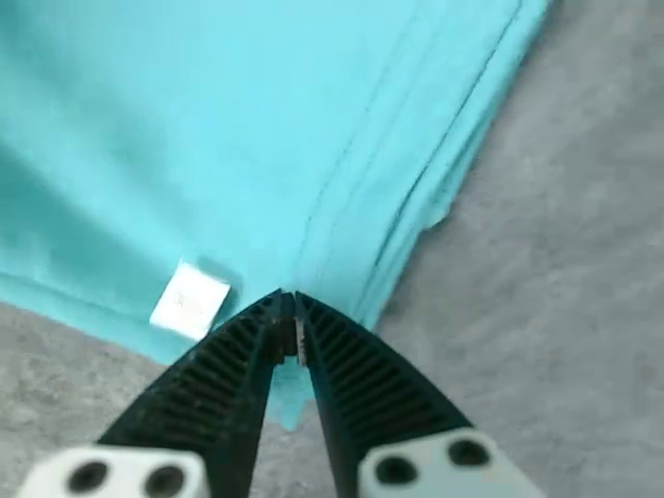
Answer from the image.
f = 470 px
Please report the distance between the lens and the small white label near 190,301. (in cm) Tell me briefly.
The distance from the camera to the small white label near 190,301 is 15 centimetres.

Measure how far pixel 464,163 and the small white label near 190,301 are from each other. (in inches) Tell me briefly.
Measured point to point, pixel 464,163 and the small white label near 190,301 are 4 inches apart.

